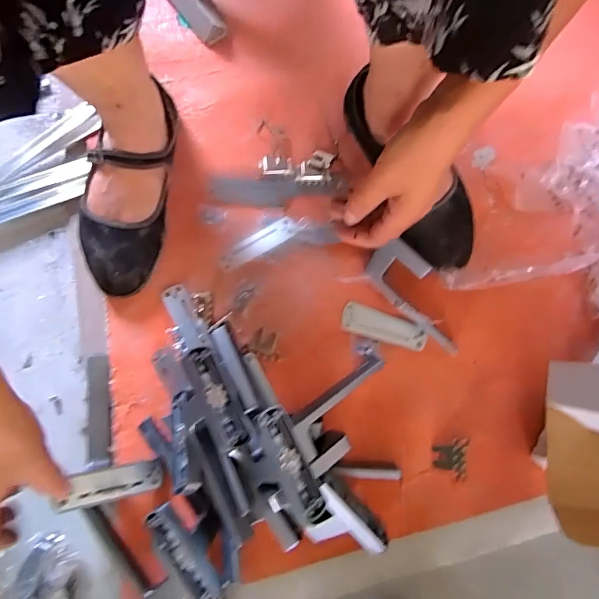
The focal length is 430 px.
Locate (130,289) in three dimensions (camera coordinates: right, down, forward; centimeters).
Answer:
(-18.7, -1.1, 47.3)

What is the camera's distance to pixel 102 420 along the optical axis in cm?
46.4

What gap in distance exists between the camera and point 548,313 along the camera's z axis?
505 mm

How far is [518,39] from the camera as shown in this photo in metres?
0.20

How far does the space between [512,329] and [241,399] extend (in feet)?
1.07

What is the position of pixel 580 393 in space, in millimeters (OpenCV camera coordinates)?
(242, 81, 369)

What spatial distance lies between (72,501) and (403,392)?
344 mm

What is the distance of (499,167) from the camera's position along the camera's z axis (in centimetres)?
52.7

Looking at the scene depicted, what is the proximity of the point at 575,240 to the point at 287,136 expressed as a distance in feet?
1.22

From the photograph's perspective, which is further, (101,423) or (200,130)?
(200,130)

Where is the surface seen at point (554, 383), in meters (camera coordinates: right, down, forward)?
(0.235, 0.077, 0.394)

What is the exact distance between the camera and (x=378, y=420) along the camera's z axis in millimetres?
464

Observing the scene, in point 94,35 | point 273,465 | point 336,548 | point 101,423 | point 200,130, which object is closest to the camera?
point 94,35

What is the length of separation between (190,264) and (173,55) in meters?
0.30

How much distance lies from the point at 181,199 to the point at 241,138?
0.11m

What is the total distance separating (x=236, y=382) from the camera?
1.436 ft

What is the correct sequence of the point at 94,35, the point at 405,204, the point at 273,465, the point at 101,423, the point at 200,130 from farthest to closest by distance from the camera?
the point at 200,130 > the point at 101,423 > the point at 273,465 > the point at 405,204 > the point at 94,35

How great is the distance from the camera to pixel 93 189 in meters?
0.47

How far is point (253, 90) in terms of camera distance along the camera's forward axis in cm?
55.2

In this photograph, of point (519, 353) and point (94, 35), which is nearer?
point (94, 35)

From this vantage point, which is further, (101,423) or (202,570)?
(101,423)

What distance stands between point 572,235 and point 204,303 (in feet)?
1.47

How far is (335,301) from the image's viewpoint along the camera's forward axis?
49.1 centimetres
